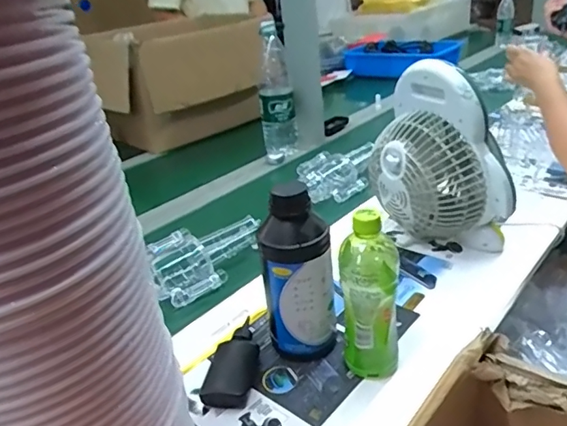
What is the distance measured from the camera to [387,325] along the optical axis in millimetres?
568

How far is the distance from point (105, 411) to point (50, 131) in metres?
0.200

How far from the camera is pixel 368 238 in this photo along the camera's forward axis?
0.539 m

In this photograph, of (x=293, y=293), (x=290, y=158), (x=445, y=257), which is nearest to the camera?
(x=293, y=293)

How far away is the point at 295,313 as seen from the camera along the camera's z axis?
23.55 inches

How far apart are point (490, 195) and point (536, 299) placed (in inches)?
11.79

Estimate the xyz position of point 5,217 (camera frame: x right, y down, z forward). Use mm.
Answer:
(-151, 3, 271)

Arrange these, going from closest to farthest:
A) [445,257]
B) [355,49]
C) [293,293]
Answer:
[293,293] → [445,257] → [355,49]

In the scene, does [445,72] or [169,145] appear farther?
[169,145]

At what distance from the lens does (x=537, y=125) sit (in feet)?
3.653

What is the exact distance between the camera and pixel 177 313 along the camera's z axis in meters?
0.781

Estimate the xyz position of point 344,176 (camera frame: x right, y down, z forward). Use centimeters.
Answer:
(13.4, -8.0, 110.2)

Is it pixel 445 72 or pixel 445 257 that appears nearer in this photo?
pixel 445 72

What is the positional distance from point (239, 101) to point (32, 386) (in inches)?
49.88

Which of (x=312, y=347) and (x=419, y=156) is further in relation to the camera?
(x=419, y=156)

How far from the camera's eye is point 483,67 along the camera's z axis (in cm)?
173.0

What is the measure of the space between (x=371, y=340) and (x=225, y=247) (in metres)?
0.364

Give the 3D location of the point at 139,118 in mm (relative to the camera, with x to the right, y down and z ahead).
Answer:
(-403, -263, 1397)

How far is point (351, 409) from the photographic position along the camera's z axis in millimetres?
565

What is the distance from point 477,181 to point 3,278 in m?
0.647

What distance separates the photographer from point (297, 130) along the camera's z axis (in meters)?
1.300

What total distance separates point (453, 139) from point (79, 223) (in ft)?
1.874

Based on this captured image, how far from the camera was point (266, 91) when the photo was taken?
1235mm
